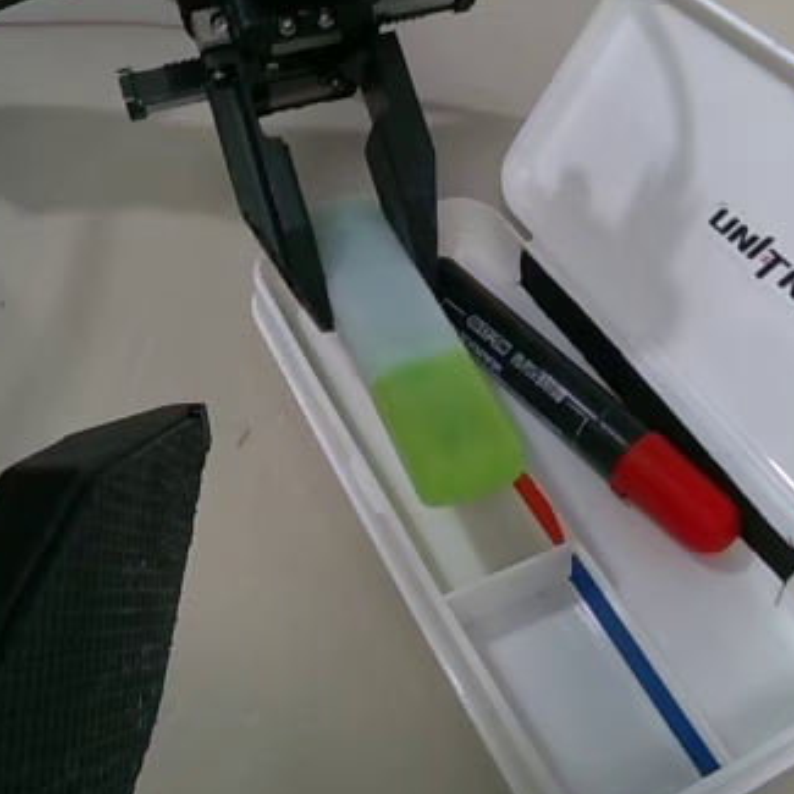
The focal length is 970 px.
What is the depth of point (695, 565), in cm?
24.7
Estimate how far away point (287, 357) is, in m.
0.291
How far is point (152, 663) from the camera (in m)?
0.085
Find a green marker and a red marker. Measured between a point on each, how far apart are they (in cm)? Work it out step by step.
Green marker: at (401, 370), depth ~ 23.6 cm
Red marker: at (577, 401), depth ~ 26.8 cm
Difference in the image plane ~ 4.8 cm
Depth difference = 26.8 - 23.6 = 3.2 cm
Straight-line distance = sqrt(difference in the image plane**2 + depth difference**2) = sqrt(4.8**2 + 3.2**2) = 5.8 cm
